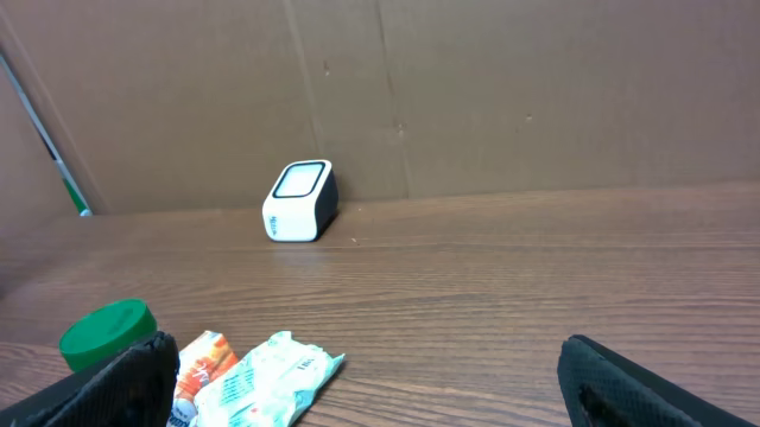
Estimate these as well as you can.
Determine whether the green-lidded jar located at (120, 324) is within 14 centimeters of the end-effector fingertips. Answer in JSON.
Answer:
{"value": false}
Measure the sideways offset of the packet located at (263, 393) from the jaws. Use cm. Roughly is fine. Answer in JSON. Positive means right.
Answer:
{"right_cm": -9}
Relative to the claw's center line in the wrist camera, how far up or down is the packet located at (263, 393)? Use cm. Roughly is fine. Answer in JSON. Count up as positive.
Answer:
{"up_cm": -18}
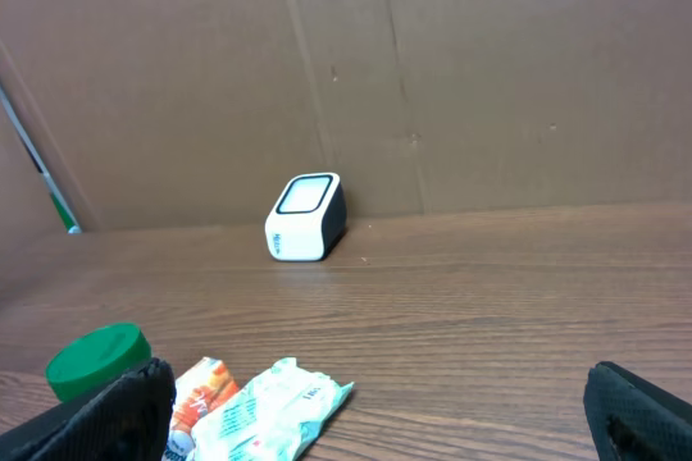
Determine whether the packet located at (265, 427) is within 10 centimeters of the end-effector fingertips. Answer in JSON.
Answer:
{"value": false}
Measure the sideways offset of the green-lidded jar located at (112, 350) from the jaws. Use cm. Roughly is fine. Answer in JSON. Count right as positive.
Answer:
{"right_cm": -21}
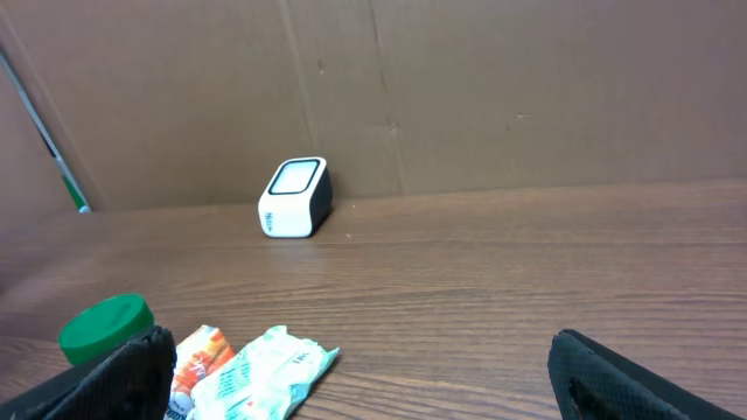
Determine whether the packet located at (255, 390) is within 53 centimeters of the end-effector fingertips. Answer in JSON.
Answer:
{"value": true}
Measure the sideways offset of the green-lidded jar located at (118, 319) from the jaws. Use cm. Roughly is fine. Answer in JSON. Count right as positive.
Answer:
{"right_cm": -21}
